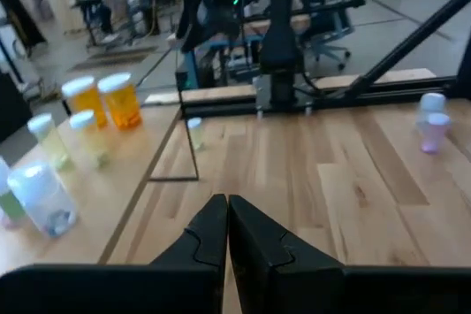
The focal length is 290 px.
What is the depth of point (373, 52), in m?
2.784
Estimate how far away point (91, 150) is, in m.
0.322
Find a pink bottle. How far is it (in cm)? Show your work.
Location: (437, 122)
Opposite edges: (428, 152), (440, 113)
Size in pixels = sqrt((440 - 428)^2 + (152 - 113)^2) = 41 px
Actual size ≈ 6.3 cm
Depth = focal length * actual size / size in pixels = 290 * 6.3 / 41 = 44.6 cm
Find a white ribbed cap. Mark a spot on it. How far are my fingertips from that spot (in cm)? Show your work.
Where the fingertips would meet: pixel (231, 208), depth ≈ 11.0 cm
White ribbed cap: pixel (82, 119), depth ≈ 30.0 cm
Ahead = object depth - fingertip depth = 30.0 - 11.0 = 19.0 cm
Right of the fingertips ≈ -13.9 cm
Down from the fingertips ≈ -6.0 cm
Total distance = sqrt(ahead^2 + right^2 + down^2) = sqrt(19.0^2 + (-13.9)^2 + (-6.0)^2) = 24.3 cm
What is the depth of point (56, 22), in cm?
494.0
